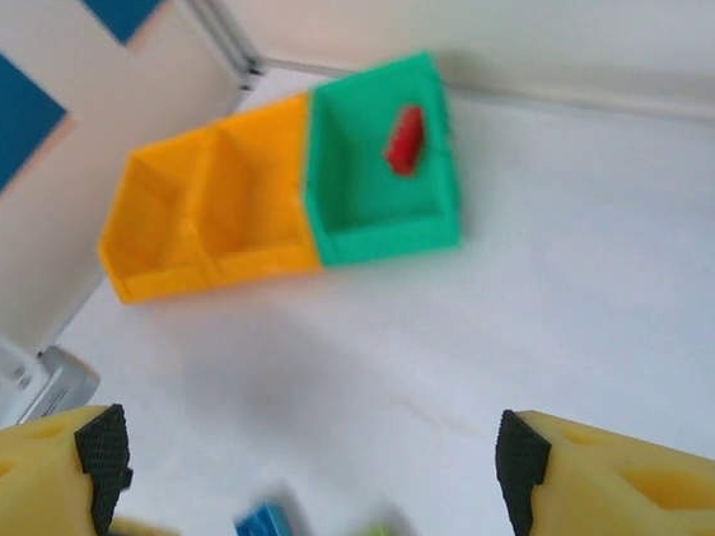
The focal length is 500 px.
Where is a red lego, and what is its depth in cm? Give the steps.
Position in the image: (406, 139)
Edges: (398, 174), (415, 105)
Size in the image = sqrt((415 - 398)^2 + (174 - 105)^2) = 71 px
Actual size ≈ 6.9 cm
Distance from the camera = focal length * actual size / size in the image = 500 * 6.9 / 71 = 48.6 cm
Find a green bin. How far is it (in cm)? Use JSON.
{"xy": [384, 229], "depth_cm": 41.4}
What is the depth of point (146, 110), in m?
0.682
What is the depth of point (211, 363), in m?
0.483
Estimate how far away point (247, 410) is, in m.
0.440
